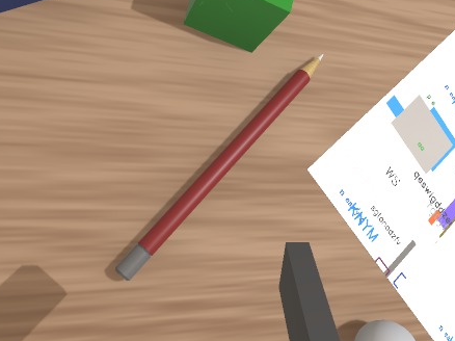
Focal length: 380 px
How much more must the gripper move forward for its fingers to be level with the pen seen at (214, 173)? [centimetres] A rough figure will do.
Still 7 cm.
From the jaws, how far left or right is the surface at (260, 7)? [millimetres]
Approximately 46 mm right.
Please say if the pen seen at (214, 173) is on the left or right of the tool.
Confirmed: right.
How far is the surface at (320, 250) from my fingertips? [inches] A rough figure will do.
Something like 5 in.
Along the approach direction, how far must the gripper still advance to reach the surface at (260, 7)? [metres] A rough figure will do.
Roughly 0.10 m ahead of the tips.
